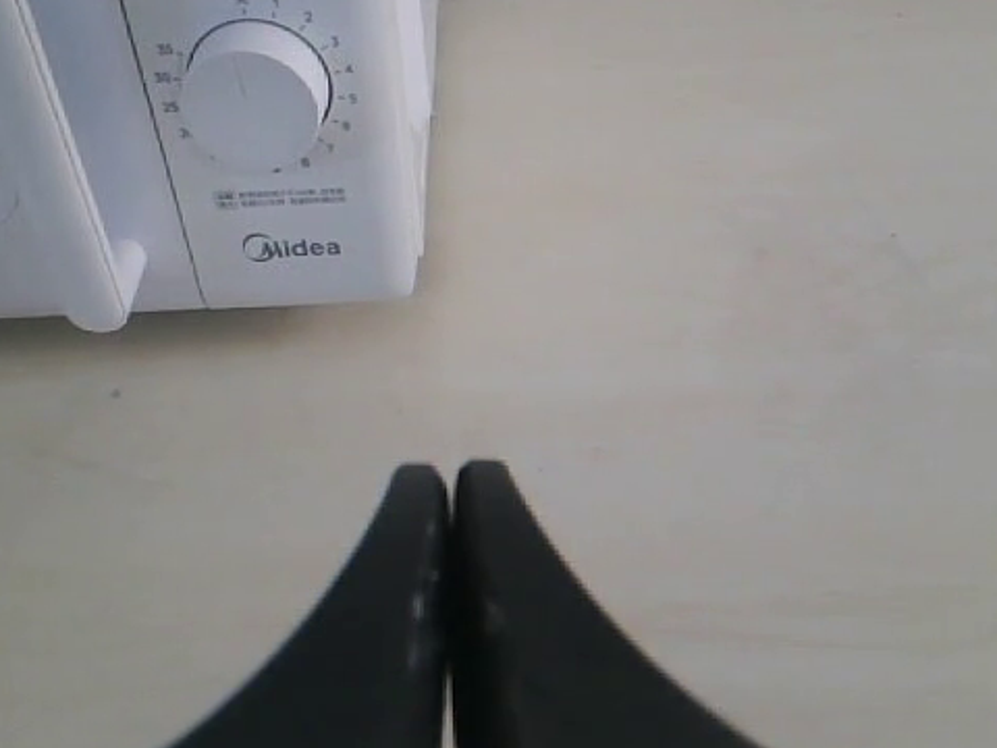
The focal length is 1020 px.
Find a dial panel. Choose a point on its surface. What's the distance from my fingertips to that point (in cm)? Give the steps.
Where the fingertips would meet: pixel (450, 534), depth ≈ 12.0 cm
Dial panel: pixel (358, 150), depth ≈ 34.5 cm
Ahead = object depth - fingertip depth = 34.5 - 12.0 = 22.5 cm
Right of the fingertips ≈ -3.2 cm
Down from the fingertips ≈ -7.0 cm
Straight-line distance = √(ahead² + right² + down²) = √(22.5² + (-3.2)² + (-7.0)²) = 23.8 cm
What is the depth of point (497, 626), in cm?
8.2
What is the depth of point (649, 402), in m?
0.364
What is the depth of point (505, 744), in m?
0.067
